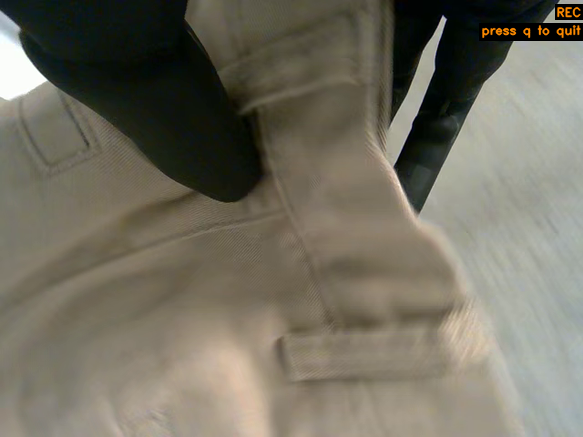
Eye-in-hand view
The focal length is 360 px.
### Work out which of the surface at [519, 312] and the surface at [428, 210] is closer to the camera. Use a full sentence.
Between the surface at [519, 312] and the surface at [428, 210], the one that comes first in depth is the surface at [519, 312].

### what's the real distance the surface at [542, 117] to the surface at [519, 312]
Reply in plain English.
Straight-line distance, the surface at [542, 117] to the surface at [519, 312]: 32.8 centimetres.

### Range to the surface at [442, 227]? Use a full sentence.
The surface at [442, 227] sits 60.6 centimetres from the camera.

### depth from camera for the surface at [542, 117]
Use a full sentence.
The surface at [542, 117] appears at a camera distance of 59.7 centimetres.

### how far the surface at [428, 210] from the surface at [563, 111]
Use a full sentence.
A string stretched from the surface at [428, 210] to the surface at [563, 111] would measure 26.8 centimetres.

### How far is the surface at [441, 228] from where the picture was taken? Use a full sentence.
The camera depth at the surface at [441, 228] is 60.2 centimetres.

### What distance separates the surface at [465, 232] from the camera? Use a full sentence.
The surface at [465, 232] appears at a camera distance of 58.6 centimetres.

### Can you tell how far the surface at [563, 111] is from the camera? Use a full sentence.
Seen from the camera, the surface at [563, 111] lies at a depth of 58.6 centimetres.

